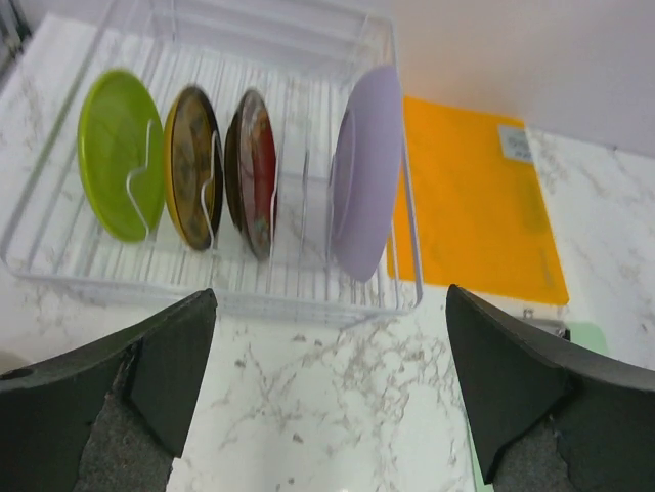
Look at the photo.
1. What distance separates pixel (137,90) from the orange sheet near (476,195)? (Unit: centimetres)
About 43.1 cm
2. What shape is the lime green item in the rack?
It is a round, flat disc.
3. In terms of distance to the camera, which is greater: the orange sheet near (476,195) or the marble table near (307,410)?
The orange sheet
4. Where along the depth axis is pixel (454,161), counting from the camera? (Unit: centimetres)
About 57.8 cm
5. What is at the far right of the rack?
It is a pale purple plate standing upright.
6. What's the 3D distance pixel (41,464) to the marble table near (307,410)? (Unit: centimetres)
About 33.2 cm
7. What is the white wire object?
It is a dish rack.
